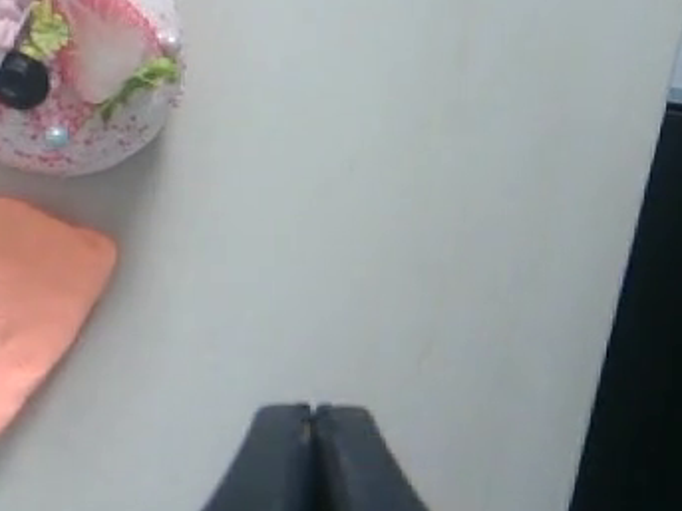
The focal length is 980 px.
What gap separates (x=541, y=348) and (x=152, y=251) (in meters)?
0.133

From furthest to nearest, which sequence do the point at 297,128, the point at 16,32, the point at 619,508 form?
the point at 619,508
the point at 297,128
the point at 16,32

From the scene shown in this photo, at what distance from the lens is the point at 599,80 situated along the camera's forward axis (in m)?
0.327

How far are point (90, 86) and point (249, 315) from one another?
0.312ft

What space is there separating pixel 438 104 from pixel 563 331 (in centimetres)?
8.7

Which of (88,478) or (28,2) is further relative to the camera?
(88,478)

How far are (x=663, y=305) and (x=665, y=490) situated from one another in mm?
84

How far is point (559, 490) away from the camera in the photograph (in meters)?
0.338

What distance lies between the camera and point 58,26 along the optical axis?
0.786 ft

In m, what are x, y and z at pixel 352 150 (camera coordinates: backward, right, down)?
(-0.312, 0.004, -0.034)

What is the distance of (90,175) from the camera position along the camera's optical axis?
0.296 meters

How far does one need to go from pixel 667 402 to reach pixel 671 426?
0.011 m

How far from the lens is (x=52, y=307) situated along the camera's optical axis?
11.38 inches

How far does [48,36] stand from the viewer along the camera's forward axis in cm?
23.9

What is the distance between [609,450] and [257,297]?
203 millimetres

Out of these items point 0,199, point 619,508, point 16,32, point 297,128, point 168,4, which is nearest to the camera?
point 16,32

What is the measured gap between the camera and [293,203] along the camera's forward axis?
1.017 feet

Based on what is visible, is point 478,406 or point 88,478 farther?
point 478,406

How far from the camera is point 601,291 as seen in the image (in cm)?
33.4

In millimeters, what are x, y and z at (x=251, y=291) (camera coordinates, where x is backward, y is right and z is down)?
(-310, -28, 11)

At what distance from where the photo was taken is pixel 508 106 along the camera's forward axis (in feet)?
1.055

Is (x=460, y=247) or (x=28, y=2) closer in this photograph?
(x=28, y=2)

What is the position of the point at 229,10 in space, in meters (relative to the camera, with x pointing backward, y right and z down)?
(-0.301, -0.035, -0.076)
